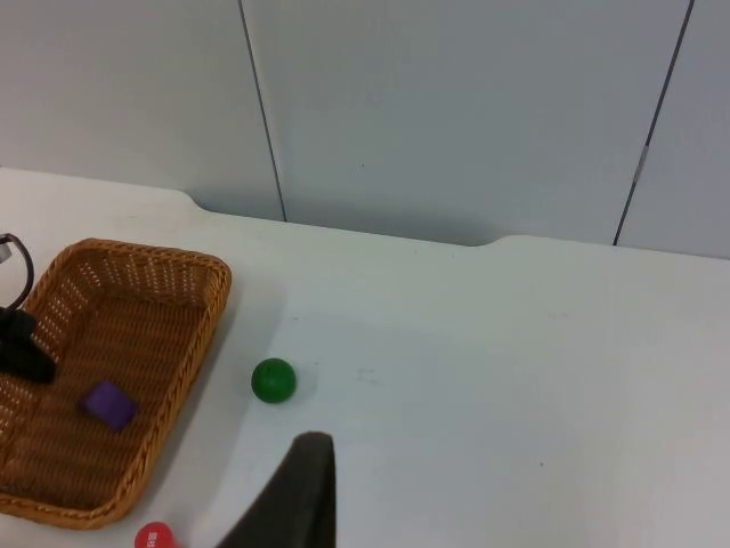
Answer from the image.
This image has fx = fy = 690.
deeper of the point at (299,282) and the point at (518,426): point at (299,282)
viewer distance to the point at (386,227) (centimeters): 87.0
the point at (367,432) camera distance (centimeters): 66.5
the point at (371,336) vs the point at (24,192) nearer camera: point at (371,336)
